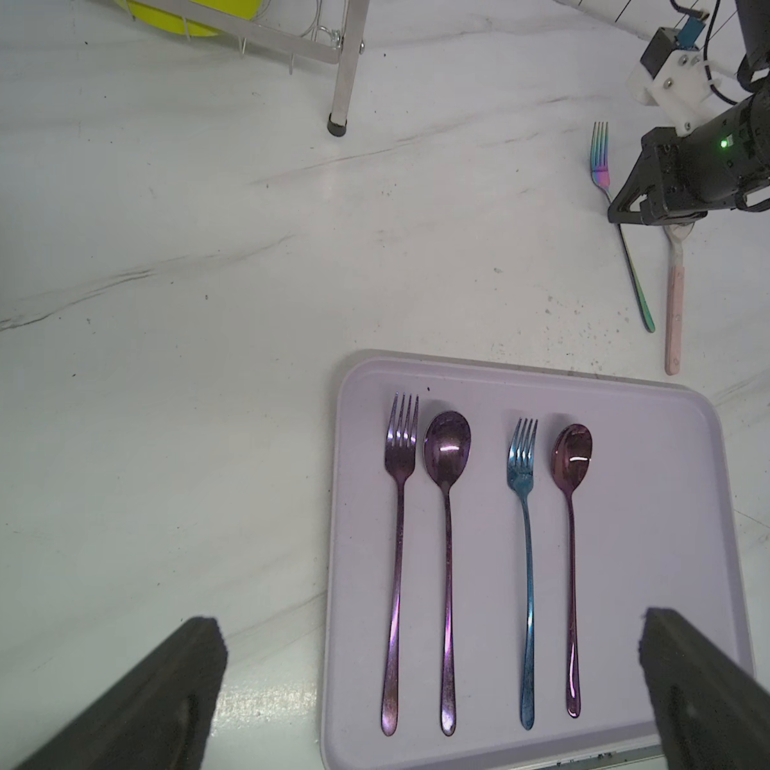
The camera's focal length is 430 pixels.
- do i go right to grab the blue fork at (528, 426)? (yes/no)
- yes
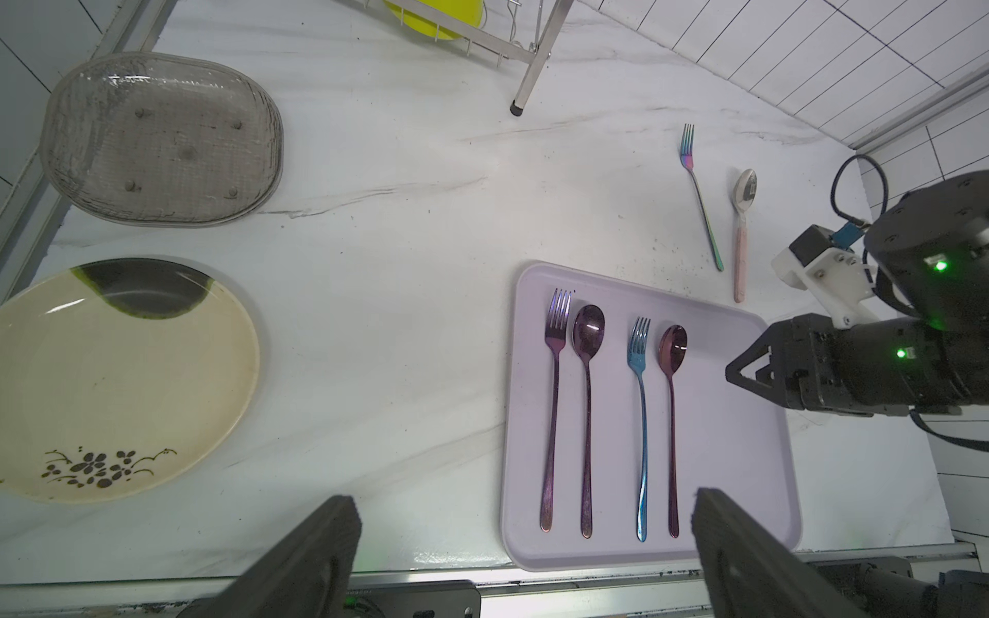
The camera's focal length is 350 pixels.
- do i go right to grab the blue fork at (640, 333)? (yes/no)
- yes
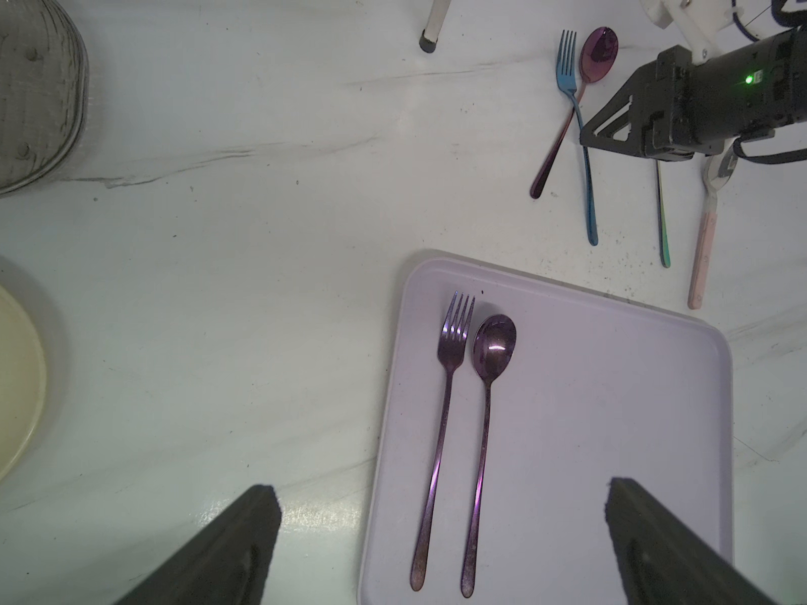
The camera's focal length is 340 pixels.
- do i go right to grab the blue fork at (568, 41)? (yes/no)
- yes
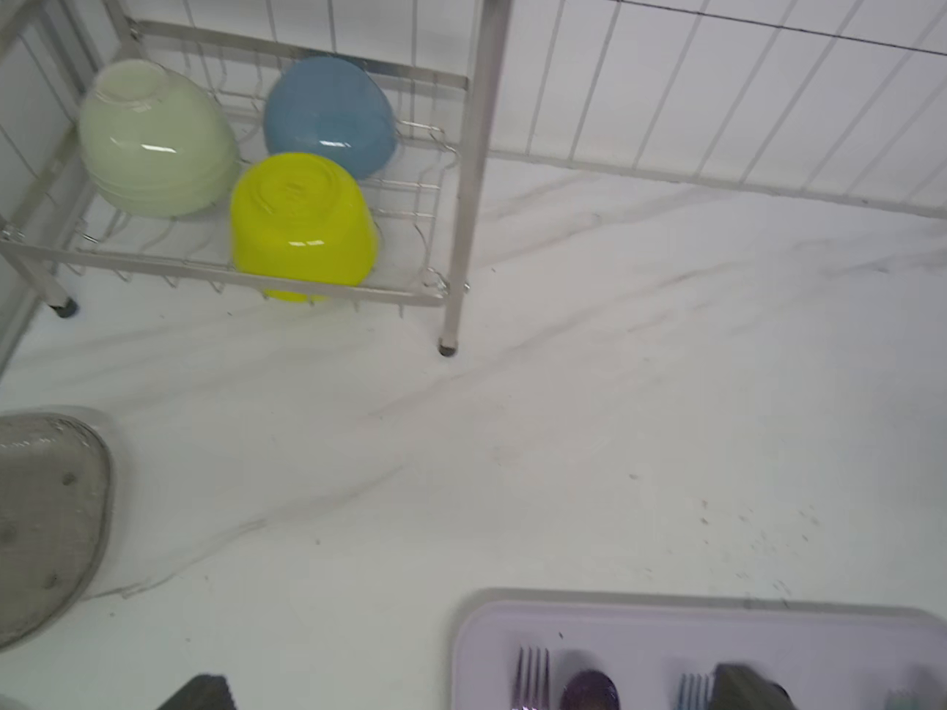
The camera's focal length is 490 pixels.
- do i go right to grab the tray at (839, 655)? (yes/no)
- yes
